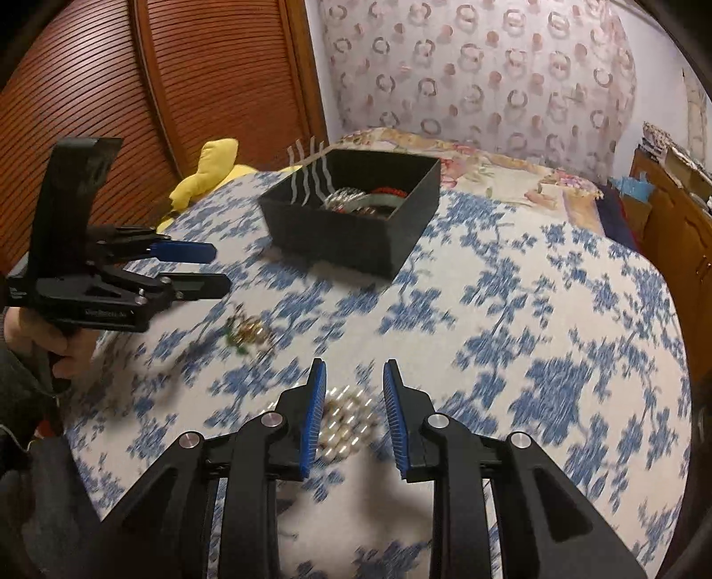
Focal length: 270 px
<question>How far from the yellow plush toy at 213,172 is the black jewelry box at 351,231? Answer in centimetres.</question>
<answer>approximately 60.8 cm</answer>
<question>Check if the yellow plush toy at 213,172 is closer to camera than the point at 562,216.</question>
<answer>yep</answer>
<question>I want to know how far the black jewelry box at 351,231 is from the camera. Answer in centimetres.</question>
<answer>approximately 19.1 cm</answer>
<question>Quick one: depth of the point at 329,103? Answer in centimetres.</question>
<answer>approximately 184.9 cm</answer>
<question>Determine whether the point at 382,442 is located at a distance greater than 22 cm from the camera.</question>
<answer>nope</answer>
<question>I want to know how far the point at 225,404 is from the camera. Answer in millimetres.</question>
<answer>approximately 159 mm</answer>
